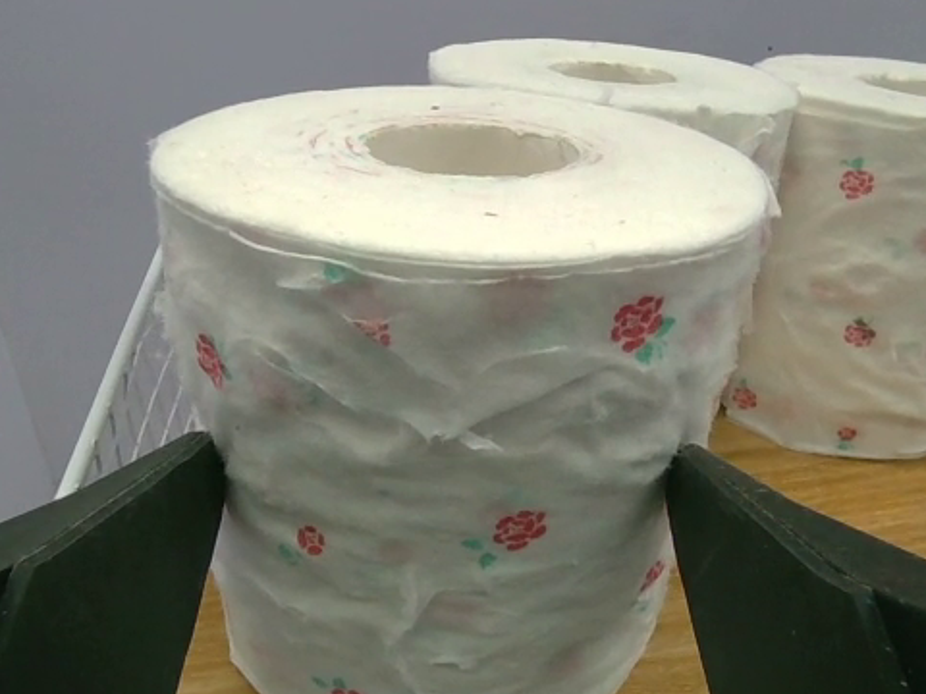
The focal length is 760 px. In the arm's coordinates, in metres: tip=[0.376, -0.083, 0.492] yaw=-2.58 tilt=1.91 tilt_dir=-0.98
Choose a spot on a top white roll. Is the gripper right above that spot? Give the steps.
Top white roll: pixel (556, 182)
Spot straight below the gripper: (449, 464)
Error right in the image ~ 0.015 m
Error up in the image ~ 0.005 m
Image right, in the arm's axes = (cos(yaw), sin(yaw)) = (cos(-2.58), sin(-2.58)) = (-0.846, -0.533)
Image up, in the arm's axes = (-sin(yaw), cos(yaw)) = (0.533, -0.846)
Move = error right * image right + error up * image up = 0.015 * (-0.846, -0.533) + 0.005 * (0.533, -0.846) = (-0.010, -0.012) m
New position = tip + move = (0.376, -0.083) + (-0.010, -0.012) = (0.366, -0.095) m
Length of the move = sqrt((-0.010)**2 + (-0.012)**2) = 0.016 m
Lined up (within 0.02 m)? 0.016 < 0.02, so yes
